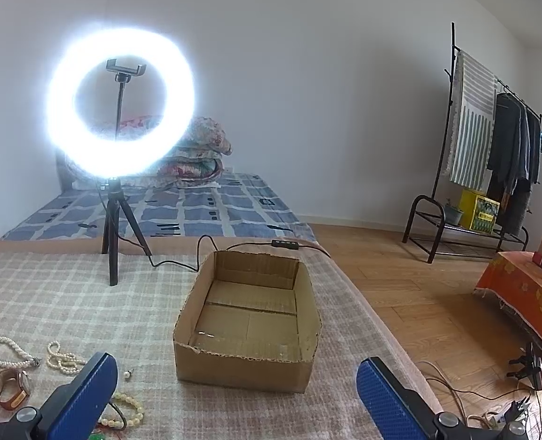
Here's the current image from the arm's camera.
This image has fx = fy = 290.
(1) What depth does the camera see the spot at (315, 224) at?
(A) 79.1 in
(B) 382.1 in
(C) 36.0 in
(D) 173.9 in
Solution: A
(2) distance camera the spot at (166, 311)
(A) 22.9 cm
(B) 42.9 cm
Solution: B
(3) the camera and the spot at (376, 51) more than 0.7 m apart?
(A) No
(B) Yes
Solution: B
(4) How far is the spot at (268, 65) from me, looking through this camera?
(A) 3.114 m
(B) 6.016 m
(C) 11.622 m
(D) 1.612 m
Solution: D
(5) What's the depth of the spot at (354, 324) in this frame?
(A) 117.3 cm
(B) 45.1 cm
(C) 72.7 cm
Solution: B
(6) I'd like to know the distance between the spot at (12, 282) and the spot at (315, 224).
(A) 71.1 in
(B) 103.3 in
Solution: A
